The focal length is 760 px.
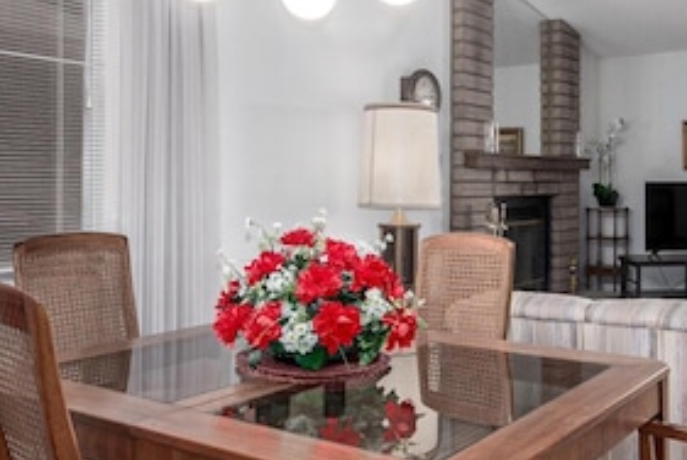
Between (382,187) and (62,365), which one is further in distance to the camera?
(382,187)

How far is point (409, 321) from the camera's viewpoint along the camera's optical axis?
192cm

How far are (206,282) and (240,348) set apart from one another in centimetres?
134

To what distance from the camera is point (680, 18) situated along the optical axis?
5.58m

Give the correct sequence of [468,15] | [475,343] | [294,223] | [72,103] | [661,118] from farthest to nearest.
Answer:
[661,118]
[468,15]
[294,223]
[72,103]
[475,343]

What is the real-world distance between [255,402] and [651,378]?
36.7 inches

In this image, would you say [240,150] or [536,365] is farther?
[240,150]

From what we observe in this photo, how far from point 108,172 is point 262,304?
1.65m

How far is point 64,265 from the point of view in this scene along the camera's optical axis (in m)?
2.58

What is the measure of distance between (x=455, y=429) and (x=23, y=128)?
89.3 inches

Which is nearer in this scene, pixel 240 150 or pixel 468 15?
pixel 240 150

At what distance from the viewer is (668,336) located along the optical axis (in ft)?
8.35

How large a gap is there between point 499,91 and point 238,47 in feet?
11.3

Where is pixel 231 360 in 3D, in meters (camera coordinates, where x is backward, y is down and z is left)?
(-2.18, 0.35, 0.28)

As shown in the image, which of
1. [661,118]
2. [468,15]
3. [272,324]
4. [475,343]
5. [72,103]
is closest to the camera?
[272,324]

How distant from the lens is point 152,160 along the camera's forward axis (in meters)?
3.35

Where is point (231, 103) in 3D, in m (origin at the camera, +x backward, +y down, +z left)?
(-3.72, -0.60, 0.50)

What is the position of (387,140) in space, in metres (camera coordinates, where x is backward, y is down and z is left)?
(-3.69, -0.43, -0.23)

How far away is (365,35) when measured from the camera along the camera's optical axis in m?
4.37

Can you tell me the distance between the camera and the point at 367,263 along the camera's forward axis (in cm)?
192

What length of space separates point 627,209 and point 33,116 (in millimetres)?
5203

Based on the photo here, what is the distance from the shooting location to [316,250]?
76.9 inches

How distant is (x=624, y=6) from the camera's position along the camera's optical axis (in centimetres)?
554
